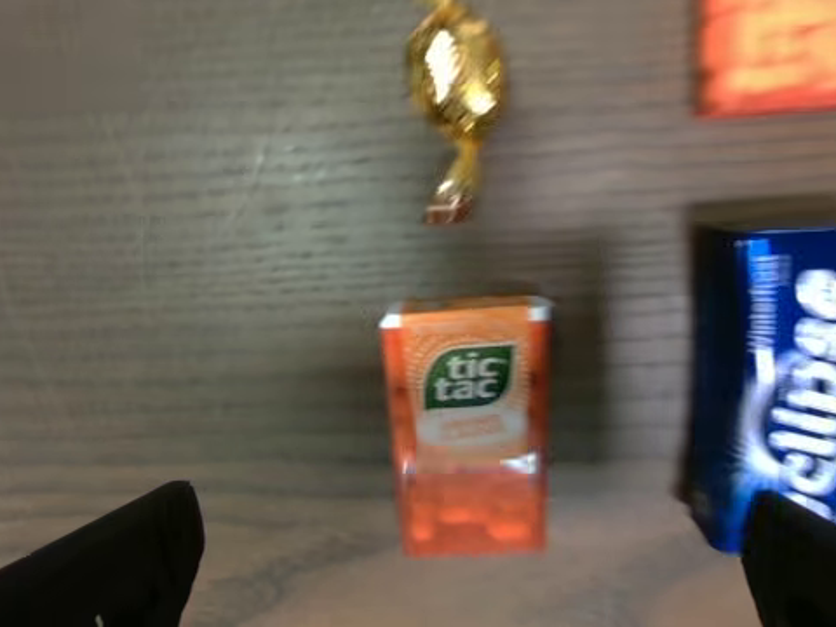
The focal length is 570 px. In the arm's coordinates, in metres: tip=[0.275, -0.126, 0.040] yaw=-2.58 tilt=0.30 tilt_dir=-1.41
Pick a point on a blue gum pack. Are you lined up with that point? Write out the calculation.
Blue gum pack: pixel (803, 404)
Going straight down, the gripper lands at: (452, 441)
Offset right in the picture ≈ 0.078 m
Offset up in the picture ≈ 0.010 m
Picture right, in the arm's axes = (cos(yaw), sin(yaw)) = (cos(-2.58), sin(-2.58)) = (-0.846, -0.533)
Picture up, in the arm's axes = (-sin(yaw), cos(yaw)) = (0.533, -0.846)
Move = offset right × picture right + offset up × picture up = 0.078 × (-0.846, -0.533) + 0.010 × (0.533, -0.846) = (-0.061, -0.050) m
Target = tip + move = (0.275, -0.126) + (-0.061, -0.050) = (0.214, -0.176) m
Length of the move = √((-0.061)² + (-0.050)²) = 0.079 m
Lined up (within 0.02 m)? 0.079 ≥ 0.02, so no
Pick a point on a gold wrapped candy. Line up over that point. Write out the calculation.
Gold wrapped candy: pixel (450, 96)
Going straight down, the gripper lands at: (452, 441)
Offset right in the picture ≈ 0.000 m
Offset up in the picture ≈ 0.075 m
Picture right, in the arm's axes = (cos(yaw), sin(yaw)) = (cos(-2.58), sin(-2.58)) = (-0.846, -0.533)
Picture up, in the arm's axes = (-sin(yaw), cos(yaw)) = (0.533, -0.846)
Move = offset right × picture right + offset up × picture up = 0.000 × (-0.846, -0.533) + 0.075 × (0.533, -0.846) = (0.040, -0.063) m
Target = tip + move = (0.275, -0.126) + (0.040, -0.063) = (0.315, -0.189) m
Length of the move = √(0.040² + (-0.063)²) = 0.075 m
Already lined up (within 0.02 m)? 0.075 ≥ 0.02, so no
